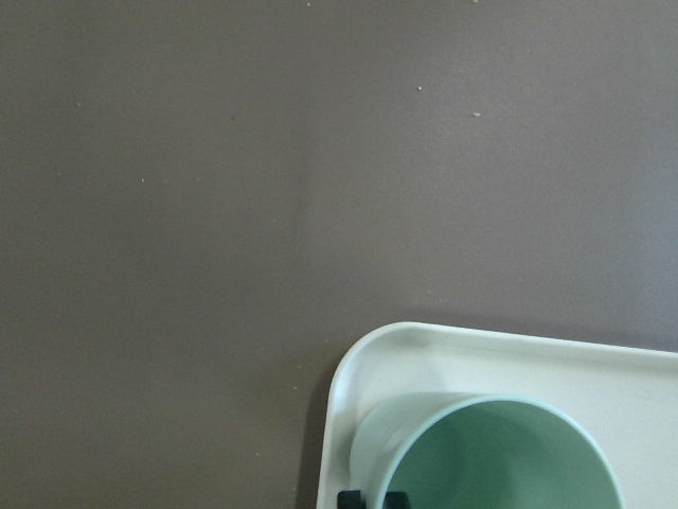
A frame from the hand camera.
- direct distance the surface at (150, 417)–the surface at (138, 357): 0.025 meters.
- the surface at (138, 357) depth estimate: 0.204 meters.
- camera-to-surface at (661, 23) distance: 0.270 meters.
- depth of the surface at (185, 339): 0.208 meters.
